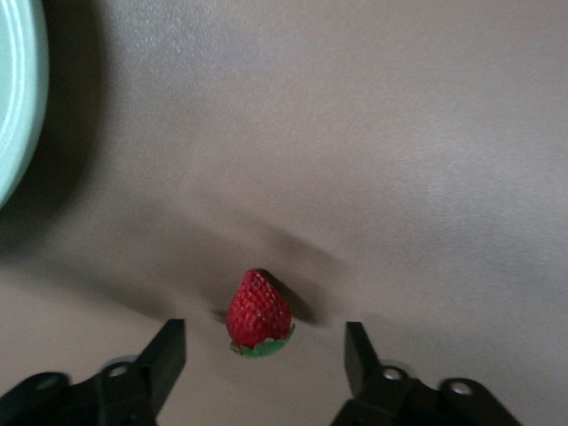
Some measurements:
**Question:** Where is the strawberry relative to my fingertips, in my own frame? Tell me briefly.
**Answer:** Head 0.2 cm to the left, 2.2 cm up and 1.4 cm back.

